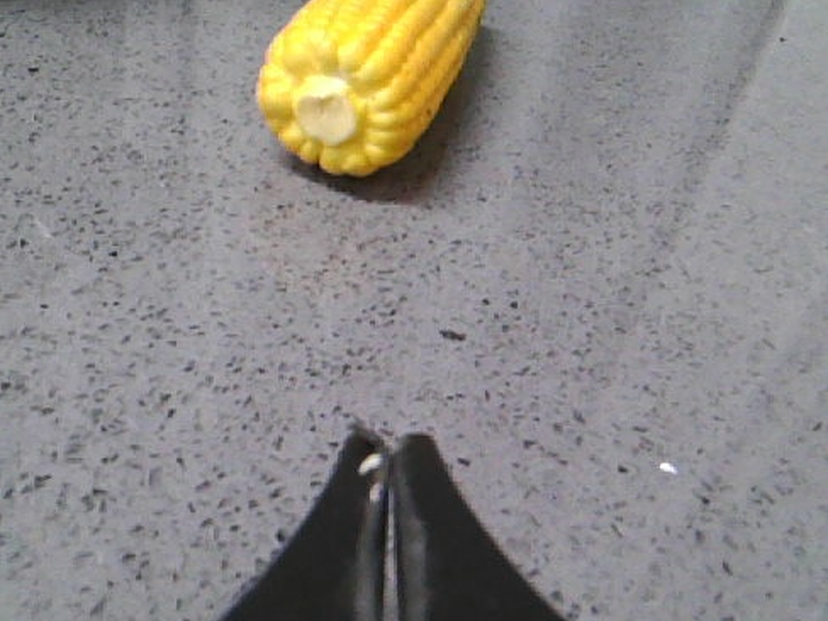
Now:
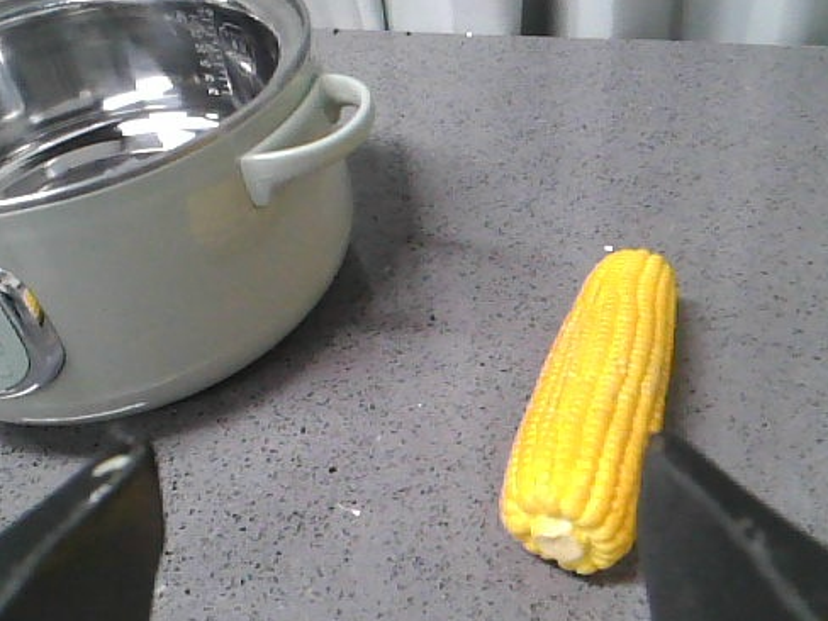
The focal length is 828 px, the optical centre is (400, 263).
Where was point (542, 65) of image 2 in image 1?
out of view
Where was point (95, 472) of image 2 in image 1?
on the gripper
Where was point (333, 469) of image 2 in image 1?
[35, 69]
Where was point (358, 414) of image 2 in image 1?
[84, 36]
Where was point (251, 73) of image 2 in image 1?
out of view
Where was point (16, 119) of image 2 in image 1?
out of view
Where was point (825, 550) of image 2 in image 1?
on the gripper
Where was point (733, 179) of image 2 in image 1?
out of view
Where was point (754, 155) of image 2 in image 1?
out of view
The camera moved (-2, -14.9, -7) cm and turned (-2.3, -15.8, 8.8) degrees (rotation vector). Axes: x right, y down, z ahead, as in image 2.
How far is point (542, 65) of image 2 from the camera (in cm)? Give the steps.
Match in image 1: out of view, so can't triangulate
Depth: about 60.9 cm
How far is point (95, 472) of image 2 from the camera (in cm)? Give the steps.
Match in image 1: it moves with the camera, so can't triangulate
Depth: about 9.1 cm
